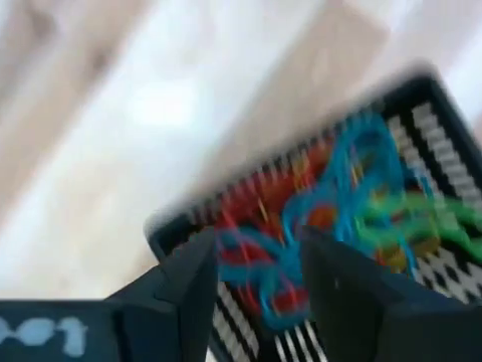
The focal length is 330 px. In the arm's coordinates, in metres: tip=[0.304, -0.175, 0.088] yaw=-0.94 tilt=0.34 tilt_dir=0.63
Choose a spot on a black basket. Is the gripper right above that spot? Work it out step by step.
Black basket: pixel (438, 149)
Going straight down, the gripper lands at: (250, 216)
Error right in the image: about 0.093 m
Error up in the image: about 0.036 m
Image right, in the arm's axes = (cos(yaw), sin(yaw)) = (cos(-0.94), sin(-0.94)) = (0.590, -0.808)
Image up, in the arm's axes = (-sin(yaw), cos(yaw)) = (0.808, 0.590)
Move = error right * image right + error up * image up = 0.093 * (0.590, -0.808) + 0.036 * (0.808, 0.590) = (0.084, -0.054) m
Target = tip + move = (0.304, -0.175) + (0.084, -0.054) = (0.388, -0.229) m
Length of the move = sqrt(0.084^2 + (-0.054)^2) = 0.100 m
Lined up (within 0.02 m)? 0.100 >= 0.02, so no
